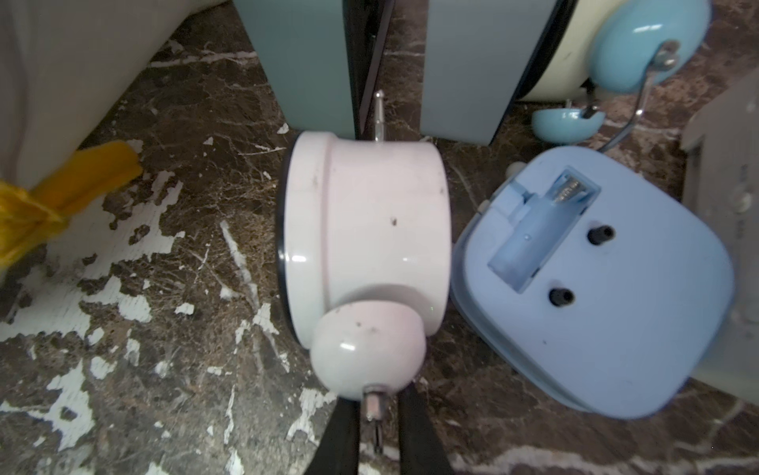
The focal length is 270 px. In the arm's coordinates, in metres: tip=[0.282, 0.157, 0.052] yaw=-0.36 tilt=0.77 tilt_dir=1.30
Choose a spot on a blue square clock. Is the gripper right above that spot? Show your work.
Blue square clock: pixel (595, 288)
Going straight down, the gripper lands at: (378, 390)
Error right in the image: about 0.084 m
Error up in the image: about 0.034 m
Image right, in the arm's axes = (cos(yaw), sin(yaw)) = (cos(-0.36), sin(-0.36)) = (0.936, -0.352)
Image up, in the arm's axes = (-sin(yaw), cos(yaw)) = (0.352, 0.936)
Move = error right * image right + error up * image up = 0.084 * (0.936, -0.352) + 0.034 * (0.352, 0.936) = (0.091, 0.002) m
New position = tip + move = (0.282, 0.157) + (0.091, 0.002) = (0.373, 0.159) m
Distance to move = sqrt(0.091^2 + 0.002^2) = 0.091 m
Lined up (within 0.02 m)? 0.091 >= 0.02, so no
